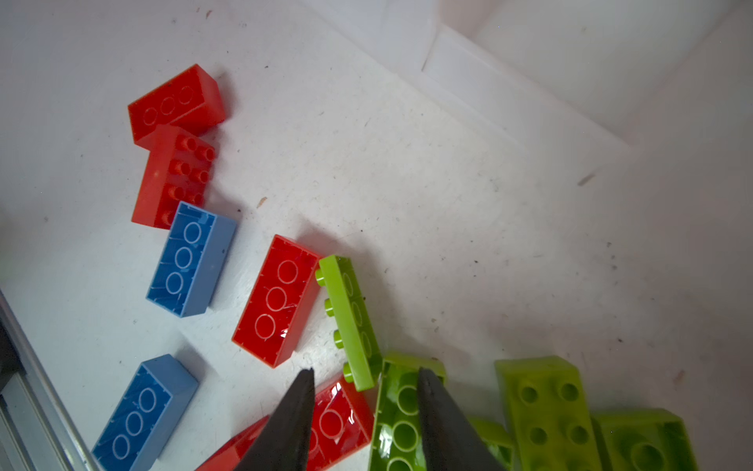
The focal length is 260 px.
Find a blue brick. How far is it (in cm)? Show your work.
Position in the image: (163, 386)
Opposite edges: (119, 402), (172, 432)
Span in pixels = √((172 − 119)² + (432 − 402)²) = 61 px
Real span ≈ 3.7 cm
Distance = focal length × real span / span in pixels = 260 × 3.7 / 61 = 15.8 cm
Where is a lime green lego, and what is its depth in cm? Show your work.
Position in the image: (539, 383)
Opposite edges: (509, 425), (586, 406)
Span in pixels = √((586 − 509)² + (425 − 406)²) = 79 px
Real span ≈ 3.4 cm
Distance = focal length × real span / span in pixels = 260 × 3.4 / 79 = 11.2 cm
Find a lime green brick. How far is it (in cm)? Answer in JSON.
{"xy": [641, 439], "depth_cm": 11.9}
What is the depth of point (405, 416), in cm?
13.2
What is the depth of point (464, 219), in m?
0.156
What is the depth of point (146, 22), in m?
0.236
